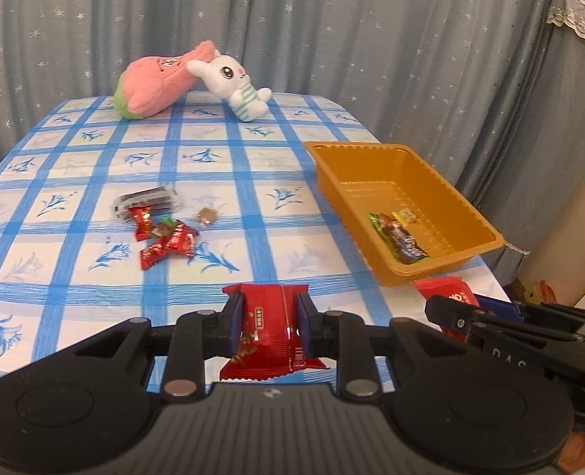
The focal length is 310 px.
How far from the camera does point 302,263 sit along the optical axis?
0.364 m

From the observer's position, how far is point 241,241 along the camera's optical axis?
37.1 cm

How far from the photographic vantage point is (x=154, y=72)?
516mm

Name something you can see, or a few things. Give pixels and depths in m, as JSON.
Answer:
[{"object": "red snack packet", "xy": [268, 335], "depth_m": 0.125}, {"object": "blue-checked cloth", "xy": [72, 169], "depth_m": 0.411}, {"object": "white rabbit plush", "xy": [234, 84], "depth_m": 0.555}, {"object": "brown cube", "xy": [206, 215], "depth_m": 0.381}, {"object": "dark packet", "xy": [147, 201], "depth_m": 0.364}, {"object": "pink plush", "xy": [155, 82], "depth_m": 0.514}]

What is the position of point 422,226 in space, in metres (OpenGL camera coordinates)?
(0.206, 0.015, -0.461)

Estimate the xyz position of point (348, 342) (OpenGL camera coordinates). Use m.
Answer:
(0.016, -0.030, -0.084)

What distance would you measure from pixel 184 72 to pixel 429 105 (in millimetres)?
928

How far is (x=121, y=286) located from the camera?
289mm

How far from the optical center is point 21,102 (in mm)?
602

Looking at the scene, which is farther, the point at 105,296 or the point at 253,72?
the point at 253,72

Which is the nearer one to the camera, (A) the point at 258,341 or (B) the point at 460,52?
(A) the point at 258,341

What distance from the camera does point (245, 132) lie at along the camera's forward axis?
586mm

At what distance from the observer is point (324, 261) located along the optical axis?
1.219 feet

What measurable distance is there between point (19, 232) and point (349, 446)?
0.456 meters

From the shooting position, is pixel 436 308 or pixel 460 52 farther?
pixel 460 52

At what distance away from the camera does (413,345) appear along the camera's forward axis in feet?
0.263

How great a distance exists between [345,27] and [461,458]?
998mm

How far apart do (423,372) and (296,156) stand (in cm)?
51.2
